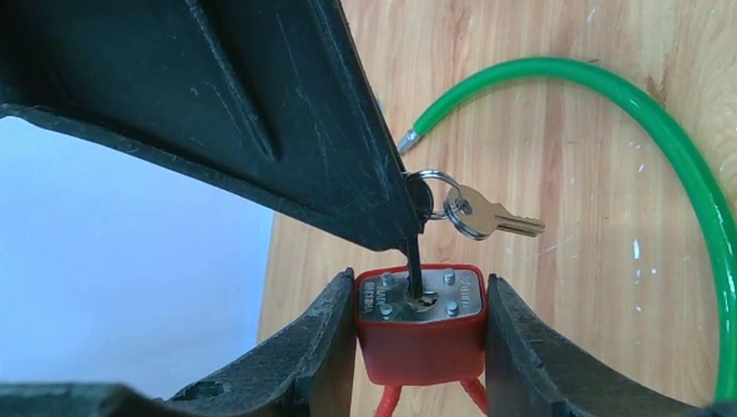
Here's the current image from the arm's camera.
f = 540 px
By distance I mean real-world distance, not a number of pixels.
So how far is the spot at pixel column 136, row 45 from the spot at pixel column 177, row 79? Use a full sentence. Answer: The direct distance between the spot at pixel column 136, row 45 and the spot at pixel column 177, row 79 works out to 0.9 centimeters.
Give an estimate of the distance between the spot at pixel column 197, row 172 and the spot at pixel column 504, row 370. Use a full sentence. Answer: The distance separating the spot at pixel column 197, row 172 and the spot at pixel column 504, row 370 is roughly 7.3 centimeters.
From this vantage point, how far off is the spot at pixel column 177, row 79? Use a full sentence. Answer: The z-distance from the camera to the spot at pixel column 177, row 79 is 11.0 centimeters.
